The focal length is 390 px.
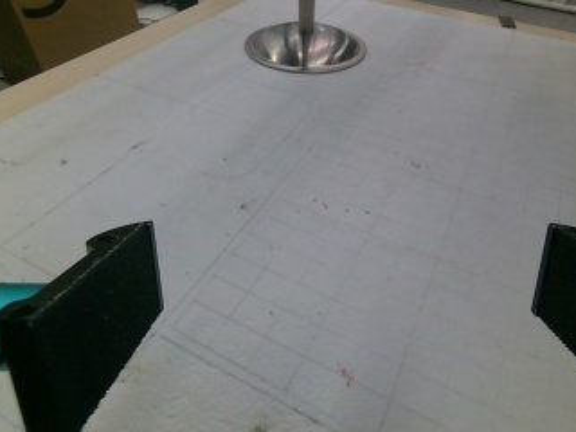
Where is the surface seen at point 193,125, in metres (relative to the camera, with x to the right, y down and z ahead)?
(-0.085, -0.082, 0.357)

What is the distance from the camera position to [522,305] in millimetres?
226

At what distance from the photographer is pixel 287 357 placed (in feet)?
0.672

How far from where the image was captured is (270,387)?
0.194m

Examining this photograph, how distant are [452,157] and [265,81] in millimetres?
208

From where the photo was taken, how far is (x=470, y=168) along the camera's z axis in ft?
1.038

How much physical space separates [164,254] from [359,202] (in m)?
0.140

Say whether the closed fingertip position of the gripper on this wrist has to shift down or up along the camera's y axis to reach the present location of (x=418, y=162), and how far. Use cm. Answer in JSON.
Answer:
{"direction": "up", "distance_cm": 5.2}

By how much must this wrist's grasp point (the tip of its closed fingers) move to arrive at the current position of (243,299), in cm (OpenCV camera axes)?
(-4.1, 4.1, 11.6)

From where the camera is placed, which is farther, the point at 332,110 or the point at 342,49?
the point at 342,49

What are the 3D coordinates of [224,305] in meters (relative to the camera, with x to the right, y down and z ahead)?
(-0.036, 0.051, 0.227)

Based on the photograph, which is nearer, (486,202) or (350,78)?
(486,202)

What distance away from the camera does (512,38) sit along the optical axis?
0.519 meters

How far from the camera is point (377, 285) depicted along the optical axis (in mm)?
236

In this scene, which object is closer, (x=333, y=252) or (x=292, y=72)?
(x=333, y=252)

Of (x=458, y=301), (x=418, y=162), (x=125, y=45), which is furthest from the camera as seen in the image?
(x=125, y=45)

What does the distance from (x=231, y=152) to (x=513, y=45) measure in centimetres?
42.5

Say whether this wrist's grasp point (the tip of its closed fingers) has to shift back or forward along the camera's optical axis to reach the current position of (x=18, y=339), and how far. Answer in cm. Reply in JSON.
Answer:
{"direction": "back", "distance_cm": 5.5}

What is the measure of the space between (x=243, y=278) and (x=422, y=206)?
0.141 metres

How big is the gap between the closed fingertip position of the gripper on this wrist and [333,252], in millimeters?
143

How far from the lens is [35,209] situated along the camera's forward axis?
0.280 meters

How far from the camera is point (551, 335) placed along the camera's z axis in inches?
8.32

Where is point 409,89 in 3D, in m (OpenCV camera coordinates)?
(0.130, -0.135, 0.410)

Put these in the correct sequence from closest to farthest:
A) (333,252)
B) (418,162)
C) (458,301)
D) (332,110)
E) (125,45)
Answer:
1. (458,301)
2. (333,252)
3. (418,162)
4. (332,110)
5. (125,45)

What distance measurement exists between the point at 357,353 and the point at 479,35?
1.661ft

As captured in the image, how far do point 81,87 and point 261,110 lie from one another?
188 mm

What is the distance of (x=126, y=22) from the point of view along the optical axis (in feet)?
5.175
